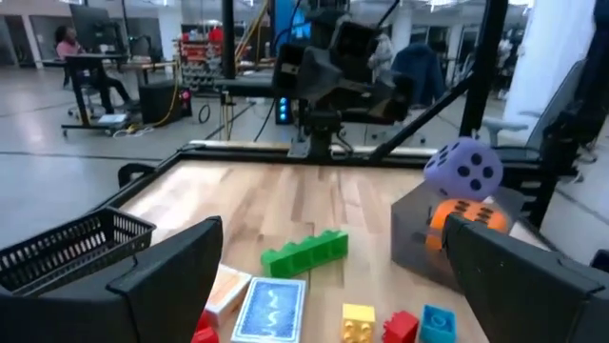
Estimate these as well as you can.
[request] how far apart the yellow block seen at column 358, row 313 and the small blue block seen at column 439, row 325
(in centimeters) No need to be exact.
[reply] 8
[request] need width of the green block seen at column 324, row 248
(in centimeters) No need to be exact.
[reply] 4
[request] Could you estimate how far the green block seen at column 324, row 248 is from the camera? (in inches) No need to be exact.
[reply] 17
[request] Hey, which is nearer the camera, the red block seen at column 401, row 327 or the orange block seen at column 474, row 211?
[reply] red block
